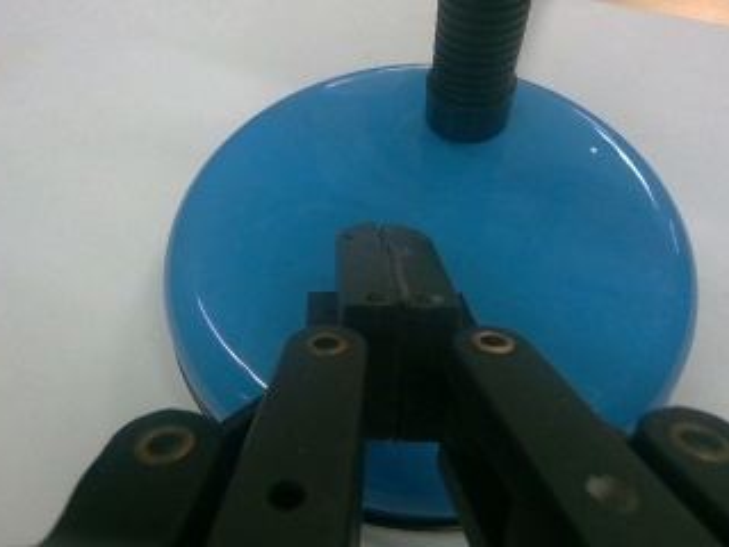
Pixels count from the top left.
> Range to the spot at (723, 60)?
196 millimetres
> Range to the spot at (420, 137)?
143 millimetres
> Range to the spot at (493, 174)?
135 millimetres
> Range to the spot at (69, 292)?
147 millimetres
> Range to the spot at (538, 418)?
59 millimetres
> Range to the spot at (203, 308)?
117 millimetres
